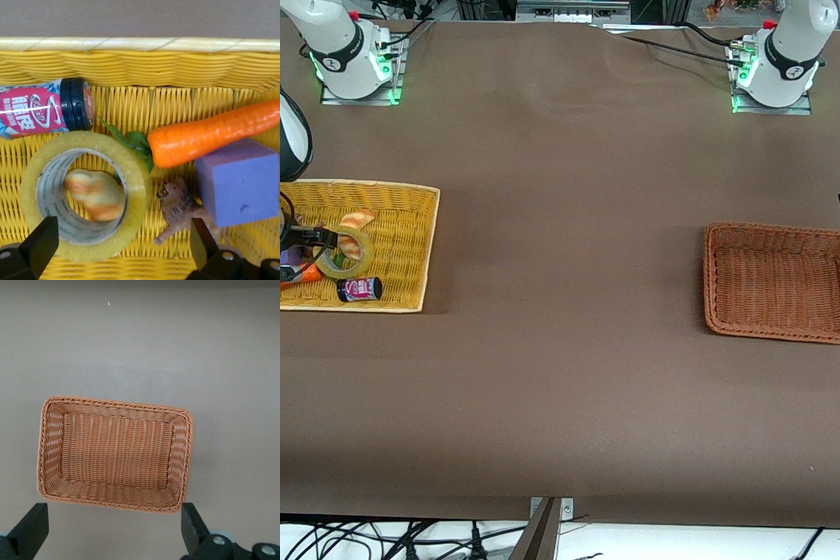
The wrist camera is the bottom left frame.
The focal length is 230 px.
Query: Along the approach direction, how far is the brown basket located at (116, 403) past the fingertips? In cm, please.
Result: 32.8
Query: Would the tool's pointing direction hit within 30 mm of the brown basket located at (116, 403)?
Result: no
